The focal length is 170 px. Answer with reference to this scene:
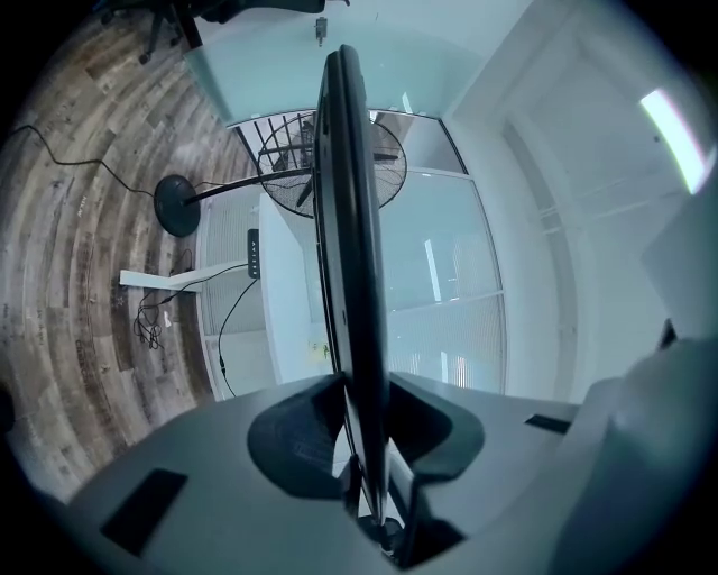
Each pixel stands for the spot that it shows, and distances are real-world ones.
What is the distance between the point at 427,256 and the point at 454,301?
371 mm

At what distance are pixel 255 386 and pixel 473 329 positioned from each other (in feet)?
5.16

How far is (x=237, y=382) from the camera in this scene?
0.88 m

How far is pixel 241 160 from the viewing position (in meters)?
1.42

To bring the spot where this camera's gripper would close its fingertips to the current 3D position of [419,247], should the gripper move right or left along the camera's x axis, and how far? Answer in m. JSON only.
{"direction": "right", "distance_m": 0.391}

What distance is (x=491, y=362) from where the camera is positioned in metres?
1.12

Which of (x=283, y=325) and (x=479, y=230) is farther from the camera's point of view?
(x=479, y=230)

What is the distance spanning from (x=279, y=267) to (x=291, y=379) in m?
0.34

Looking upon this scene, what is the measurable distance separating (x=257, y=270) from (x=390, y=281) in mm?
795

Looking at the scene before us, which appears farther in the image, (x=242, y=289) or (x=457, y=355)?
(x=457, y=355)

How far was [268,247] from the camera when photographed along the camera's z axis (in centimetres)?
41.1

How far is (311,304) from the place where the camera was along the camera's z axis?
0.97 m

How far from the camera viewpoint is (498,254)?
1173 millimetres

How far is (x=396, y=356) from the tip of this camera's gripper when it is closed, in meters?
1.00

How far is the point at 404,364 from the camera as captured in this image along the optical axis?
101.4cm

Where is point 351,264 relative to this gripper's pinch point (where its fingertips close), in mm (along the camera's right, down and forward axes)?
(-11, -64, -41)

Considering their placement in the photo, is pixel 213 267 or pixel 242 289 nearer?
pixel 213 267

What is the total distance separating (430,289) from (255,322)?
1.14 meters

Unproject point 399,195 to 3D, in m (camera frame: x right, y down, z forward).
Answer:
(0.287, -0.669, 1.104)

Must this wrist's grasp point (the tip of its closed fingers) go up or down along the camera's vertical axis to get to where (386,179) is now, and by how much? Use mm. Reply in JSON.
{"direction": "up", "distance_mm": 593}

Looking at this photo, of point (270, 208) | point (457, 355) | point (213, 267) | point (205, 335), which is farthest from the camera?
point (457, 355)

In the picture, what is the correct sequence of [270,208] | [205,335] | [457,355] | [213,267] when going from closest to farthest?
[270,208], [213,267], [205,335], [457,355]

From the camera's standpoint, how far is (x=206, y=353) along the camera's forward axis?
848mm

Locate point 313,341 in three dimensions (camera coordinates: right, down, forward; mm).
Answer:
(-227, 259, 796)

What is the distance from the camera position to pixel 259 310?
0.94 m

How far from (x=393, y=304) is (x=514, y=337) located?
3.911 ft

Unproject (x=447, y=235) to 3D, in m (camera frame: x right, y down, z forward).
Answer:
(0.639, -0.397, 1.130)
